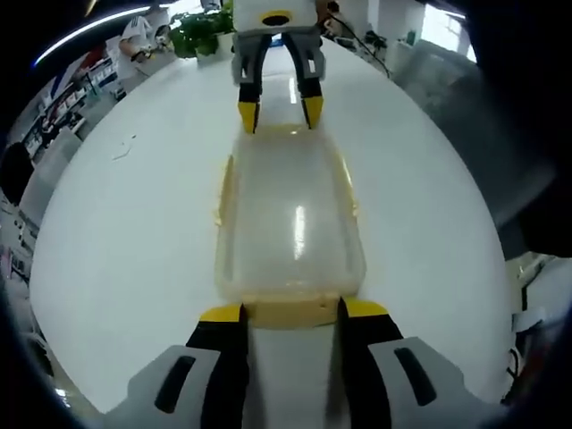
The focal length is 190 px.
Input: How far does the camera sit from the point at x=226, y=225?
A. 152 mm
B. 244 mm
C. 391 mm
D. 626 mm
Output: A
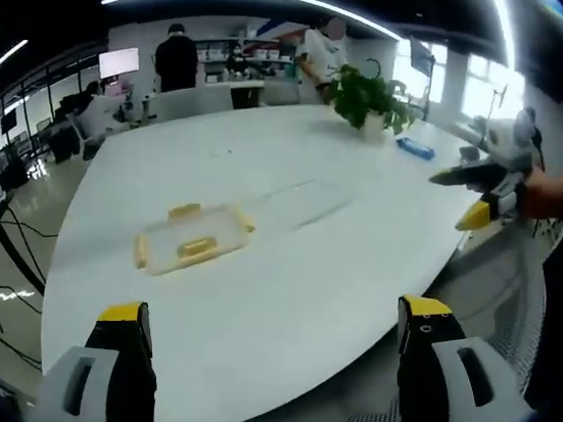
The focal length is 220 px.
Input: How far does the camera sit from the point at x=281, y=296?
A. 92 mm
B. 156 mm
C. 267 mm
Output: C
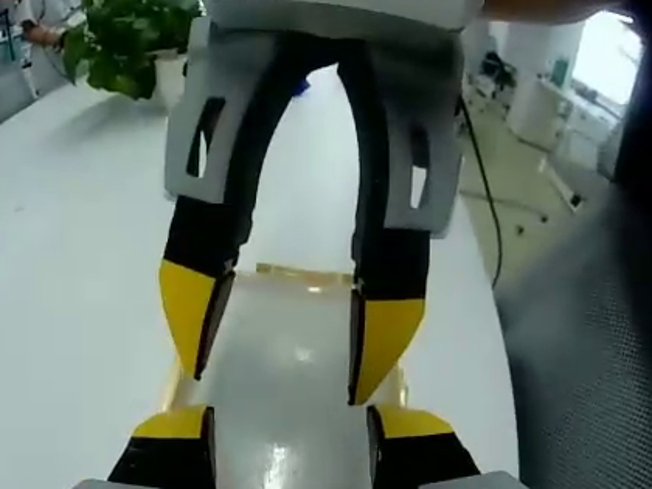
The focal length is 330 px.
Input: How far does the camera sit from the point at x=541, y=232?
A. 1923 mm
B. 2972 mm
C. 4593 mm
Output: A
